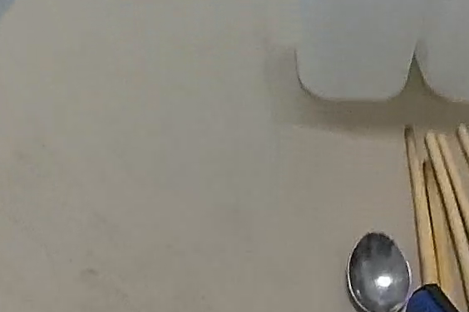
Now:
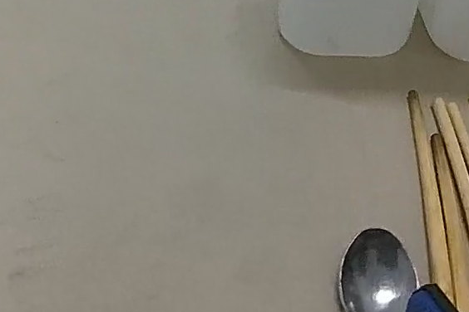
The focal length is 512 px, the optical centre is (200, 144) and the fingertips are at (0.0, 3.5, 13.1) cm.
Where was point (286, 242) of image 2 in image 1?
[304, 249]
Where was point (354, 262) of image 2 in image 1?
[359, 254]
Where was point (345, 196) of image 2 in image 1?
[351, 212]
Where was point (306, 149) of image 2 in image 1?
[320, 174]
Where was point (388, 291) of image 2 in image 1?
[388, 277]
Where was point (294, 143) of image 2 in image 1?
[310, 170]
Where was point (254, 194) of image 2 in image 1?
[278, 211]
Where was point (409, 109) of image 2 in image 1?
[405, 140]
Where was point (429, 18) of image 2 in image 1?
[423, 65]
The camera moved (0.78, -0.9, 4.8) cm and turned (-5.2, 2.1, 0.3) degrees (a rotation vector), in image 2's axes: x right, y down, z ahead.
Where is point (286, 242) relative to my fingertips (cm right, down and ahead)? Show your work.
Match in image 1: (304, 249)
Lens distortion: small
Without the rotation = (304, 249) rotated by (5.2, -2.1, -0.3) degrees = (284, 200)
Disparity in y = 200 - 242 = -42 px
Pixels from centre = 200 - 144 = 56 px
Depth = (focal length * move down - pixels from centre * move ahead) / disparity = (512 * (-0.9) - 56 * 4.8) / (-42) = (-460.8 - 268.8) / (-42) = -729.6 / (-42) = 17.4 cm
Right of the camera = (x - centre x) * depth / focal length = (286 - 200) * 17.4 / 512 = 2.9 cm
Down from the camera = (y - centre y) * depth / focal length = (242 - 144) * 17.4 / 512 = 3.3 cm
From the fingertips = (right, down, depth) - fingertips = (2.9, 3.3, 17.4) - (0.0, 3.5, 13.1) = (2.9, -0.2, 4.3) cm
Between the fingers? no
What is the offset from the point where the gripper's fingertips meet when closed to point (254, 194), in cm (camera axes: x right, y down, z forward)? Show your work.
Match in image 1: (278, 211)
Lens distortion: small
Without the rotation = (278, 211) rotated by (5.2, -2.1, -0.3) degrees = (259, 164)
Disparity in y = 164 - 194 = -30 px
Pixels from centre = 164 - 144 = 20 px
Depth = (focal length * move down - pixels from centre * move ahead) / disparity = (512 * (-0.9) - 20 * 4.8) / (-30) = (-460.8 - 96) / (-30) = -556.8 / (-30) = 18.6 cm
Right of the camera = (x - centre x) * depth / focal length = (254 - 200) * 18.6 / 512 = 2.0 cm
Down from the camera = (y - centre y) * depth / focal length = (194 - 144) * 18.6 / 512 = 1.8 cm
From the fingertips = (right, down, depth) - fingertips = (2.0, 1.8, 18.6) - (0.0, 3.5, 13.1) = (2.0, -1.7, 5.5) cm
Between the fingers? no
